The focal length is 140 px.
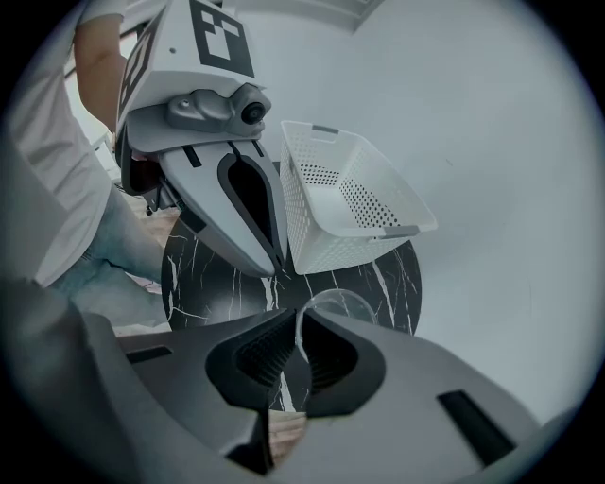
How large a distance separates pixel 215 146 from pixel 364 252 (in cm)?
27.1

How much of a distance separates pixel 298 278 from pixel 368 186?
0.320 metres

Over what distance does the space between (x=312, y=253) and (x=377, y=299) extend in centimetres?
26.3

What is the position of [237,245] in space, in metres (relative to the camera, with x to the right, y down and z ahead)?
(-0.040, 0.003, 0.083)

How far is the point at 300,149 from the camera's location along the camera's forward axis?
14.78 inches

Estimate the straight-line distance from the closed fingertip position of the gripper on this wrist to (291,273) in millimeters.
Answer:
231

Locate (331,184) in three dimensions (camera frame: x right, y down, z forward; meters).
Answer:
(0.105, -0.210, 0.506)

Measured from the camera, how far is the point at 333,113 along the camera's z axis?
0.504 m

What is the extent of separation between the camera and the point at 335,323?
8.1 cm

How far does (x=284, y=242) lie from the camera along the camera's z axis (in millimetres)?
118

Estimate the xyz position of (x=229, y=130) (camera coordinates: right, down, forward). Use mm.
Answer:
(-54, -81, 82)

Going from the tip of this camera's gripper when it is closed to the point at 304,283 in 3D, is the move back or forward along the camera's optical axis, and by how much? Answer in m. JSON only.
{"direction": "forward", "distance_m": 0.224}

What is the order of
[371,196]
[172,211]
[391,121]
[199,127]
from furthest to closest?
[172,211] > [391,121] > [371,196] > [199,127]

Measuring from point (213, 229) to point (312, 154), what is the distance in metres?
0.417

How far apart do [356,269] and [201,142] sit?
15.66 inches

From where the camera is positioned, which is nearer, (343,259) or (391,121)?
(343,259)

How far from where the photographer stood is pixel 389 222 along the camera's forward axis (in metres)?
0.318

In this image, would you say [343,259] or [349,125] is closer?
[343,259]

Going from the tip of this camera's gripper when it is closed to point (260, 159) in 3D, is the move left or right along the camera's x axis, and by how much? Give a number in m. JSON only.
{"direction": "left", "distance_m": 0.031}

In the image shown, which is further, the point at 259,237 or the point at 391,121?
the point at 391,121

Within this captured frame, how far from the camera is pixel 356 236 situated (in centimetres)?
14.8

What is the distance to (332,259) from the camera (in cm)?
25.6

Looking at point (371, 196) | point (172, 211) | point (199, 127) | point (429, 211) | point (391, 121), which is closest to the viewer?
point (199, 127)

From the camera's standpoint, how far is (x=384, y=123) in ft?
1.725

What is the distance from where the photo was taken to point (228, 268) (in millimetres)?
308

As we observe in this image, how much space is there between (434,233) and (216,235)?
0.588m

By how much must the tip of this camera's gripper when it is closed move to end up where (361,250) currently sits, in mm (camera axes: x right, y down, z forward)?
(109, -37, 134)
